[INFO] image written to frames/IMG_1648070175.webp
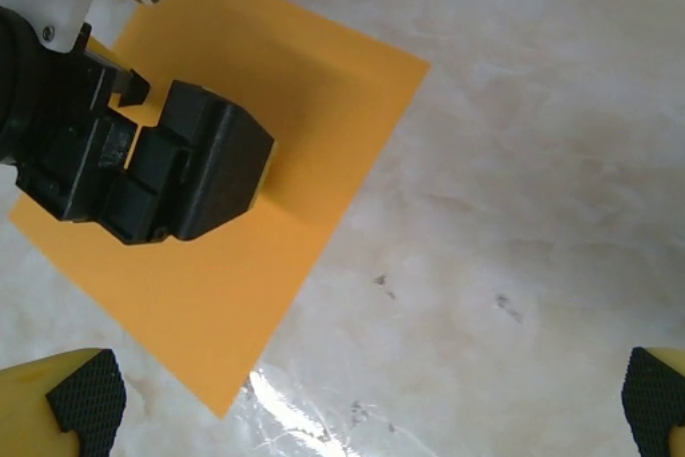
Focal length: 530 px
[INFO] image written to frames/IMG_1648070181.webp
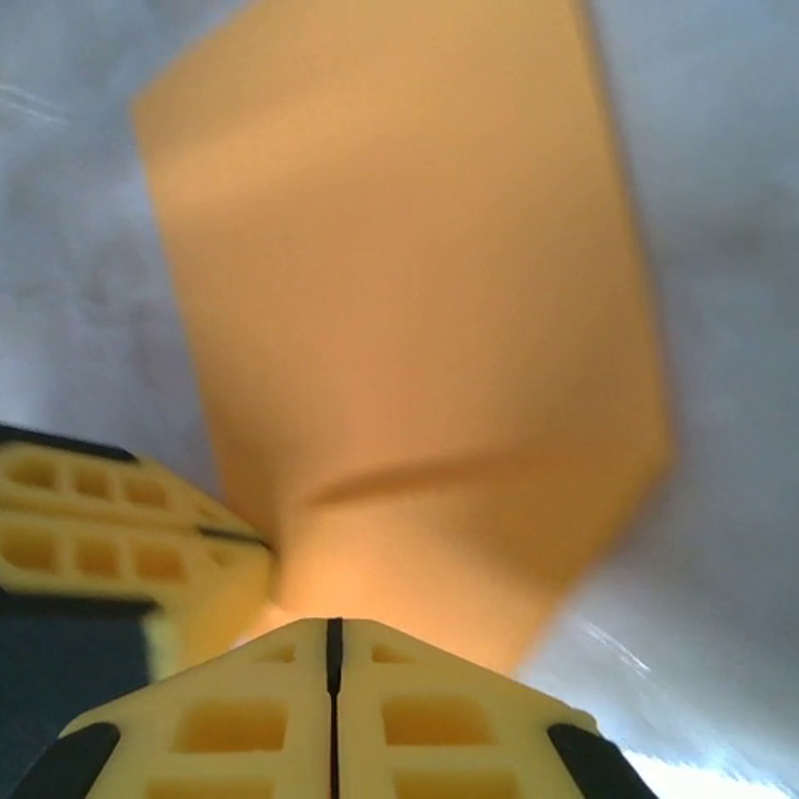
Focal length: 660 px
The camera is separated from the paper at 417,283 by 12.2 centimetres.
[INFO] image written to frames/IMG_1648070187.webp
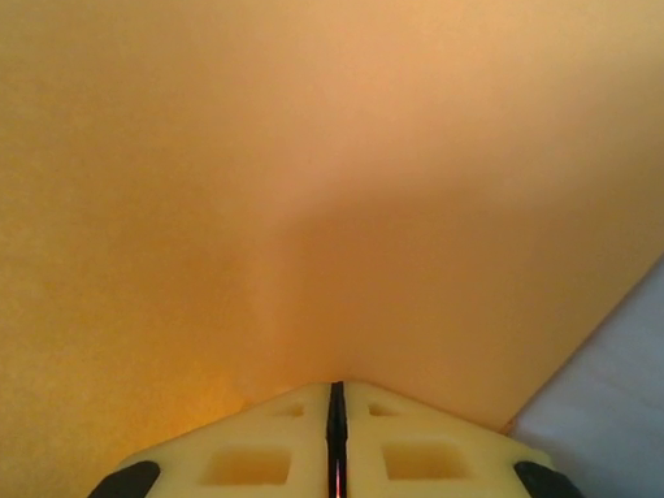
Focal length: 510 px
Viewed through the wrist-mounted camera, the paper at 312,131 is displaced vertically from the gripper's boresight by 4.9 centimetres up.
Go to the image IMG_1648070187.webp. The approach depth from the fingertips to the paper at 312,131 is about 1.0 centimetres.
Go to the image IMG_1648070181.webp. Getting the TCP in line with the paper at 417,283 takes 1.5 centimetres right and 4.0 centimetres up.
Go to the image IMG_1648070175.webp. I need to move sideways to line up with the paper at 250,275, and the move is 6.0 centimetres left.
